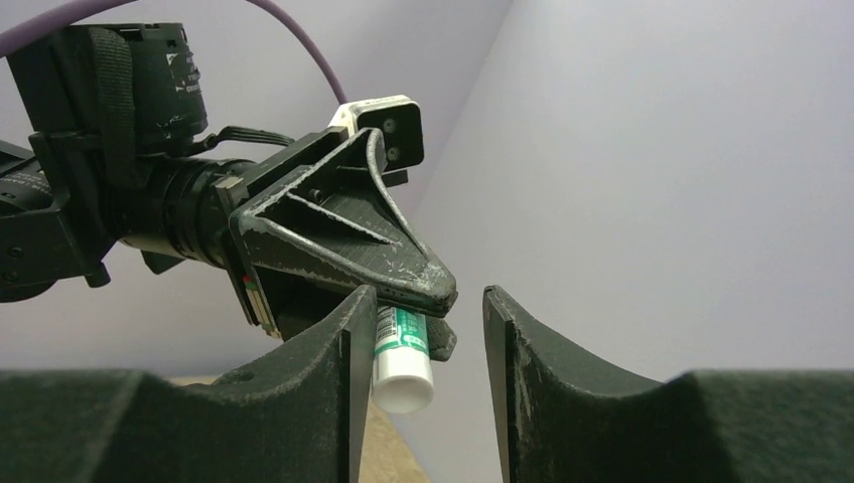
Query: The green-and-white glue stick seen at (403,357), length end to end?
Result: 1.3 in
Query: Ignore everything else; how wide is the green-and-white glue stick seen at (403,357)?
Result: 0.7 in
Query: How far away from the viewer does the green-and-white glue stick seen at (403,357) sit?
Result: 5.3 in
